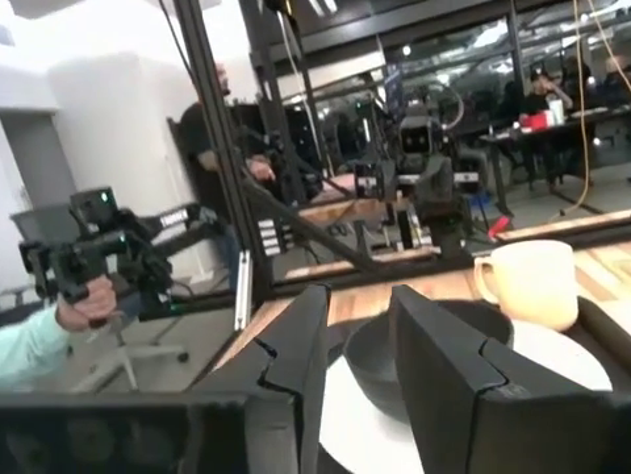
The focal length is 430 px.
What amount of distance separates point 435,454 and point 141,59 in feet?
15.617

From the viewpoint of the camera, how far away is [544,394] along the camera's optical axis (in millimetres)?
57

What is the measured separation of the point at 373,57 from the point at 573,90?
2061 millimetres

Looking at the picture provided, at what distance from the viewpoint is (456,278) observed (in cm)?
71.9

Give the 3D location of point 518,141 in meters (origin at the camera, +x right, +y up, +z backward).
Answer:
(1.989, 0.933, -4.108)

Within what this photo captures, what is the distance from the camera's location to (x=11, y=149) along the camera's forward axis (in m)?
3.974

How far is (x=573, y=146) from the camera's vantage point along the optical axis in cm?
411.4

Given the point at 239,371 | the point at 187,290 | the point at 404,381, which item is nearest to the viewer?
the point at 239,371

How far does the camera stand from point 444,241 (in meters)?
0.759

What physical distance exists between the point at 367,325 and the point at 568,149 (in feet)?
14.879

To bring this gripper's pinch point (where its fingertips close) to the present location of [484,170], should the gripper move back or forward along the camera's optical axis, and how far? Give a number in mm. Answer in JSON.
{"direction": "forward", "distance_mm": 462}

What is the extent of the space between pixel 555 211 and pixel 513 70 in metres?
1.546

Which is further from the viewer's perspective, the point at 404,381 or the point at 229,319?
the point at 229,319

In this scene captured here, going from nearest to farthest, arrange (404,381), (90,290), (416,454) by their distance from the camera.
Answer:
(404,381), (416,454), (90,290)

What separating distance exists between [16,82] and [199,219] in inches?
164.95

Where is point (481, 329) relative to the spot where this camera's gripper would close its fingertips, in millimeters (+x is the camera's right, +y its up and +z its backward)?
(147, -71, -299)

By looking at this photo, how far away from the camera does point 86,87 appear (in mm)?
4239

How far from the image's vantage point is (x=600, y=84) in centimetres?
419.6

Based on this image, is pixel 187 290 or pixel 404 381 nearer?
pixel 404 381

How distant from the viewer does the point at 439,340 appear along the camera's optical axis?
7.5 cm

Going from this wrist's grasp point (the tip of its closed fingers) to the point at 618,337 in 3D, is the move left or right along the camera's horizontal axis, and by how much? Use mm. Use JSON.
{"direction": "right", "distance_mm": 283}

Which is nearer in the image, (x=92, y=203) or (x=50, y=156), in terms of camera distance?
(x=92, y=203)

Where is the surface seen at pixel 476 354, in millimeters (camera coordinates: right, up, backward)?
(26, -19, -69)

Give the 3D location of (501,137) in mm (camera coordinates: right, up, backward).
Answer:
(1795, 958, -4056)

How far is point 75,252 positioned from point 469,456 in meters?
0.892

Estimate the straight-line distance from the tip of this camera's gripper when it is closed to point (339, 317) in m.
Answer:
0.579

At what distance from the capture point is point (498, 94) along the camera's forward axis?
433.4cm
